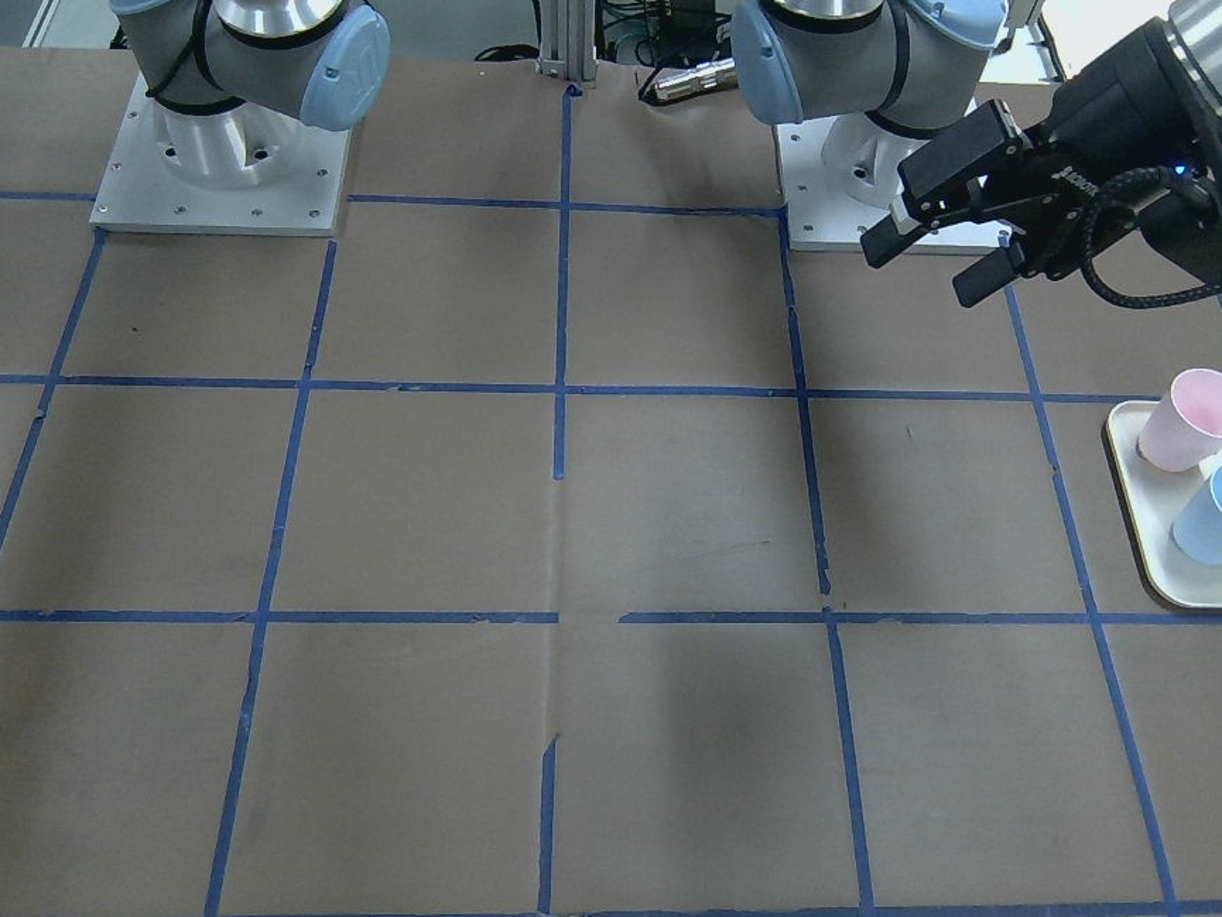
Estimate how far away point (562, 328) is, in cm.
100.3
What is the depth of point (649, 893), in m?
0.744
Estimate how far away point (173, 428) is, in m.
0.932
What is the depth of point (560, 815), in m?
0.769
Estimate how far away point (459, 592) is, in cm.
86.3
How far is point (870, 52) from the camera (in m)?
0.925
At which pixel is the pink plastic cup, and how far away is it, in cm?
(1205, 409), 93.6 cm
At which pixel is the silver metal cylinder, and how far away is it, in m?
(708, 77), 1.180 m
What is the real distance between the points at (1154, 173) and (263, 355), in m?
0.796
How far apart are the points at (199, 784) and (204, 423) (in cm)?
34.1
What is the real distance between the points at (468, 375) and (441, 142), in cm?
33.5
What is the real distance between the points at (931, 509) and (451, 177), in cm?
63.0
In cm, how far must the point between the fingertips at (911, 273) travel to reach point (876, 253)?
5.0
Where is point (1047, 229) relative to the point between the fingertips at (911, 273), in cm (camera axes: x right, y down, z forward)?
6.3, -1.5, -4.3
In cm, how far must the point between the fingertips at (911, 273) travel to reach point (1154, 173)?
14.0
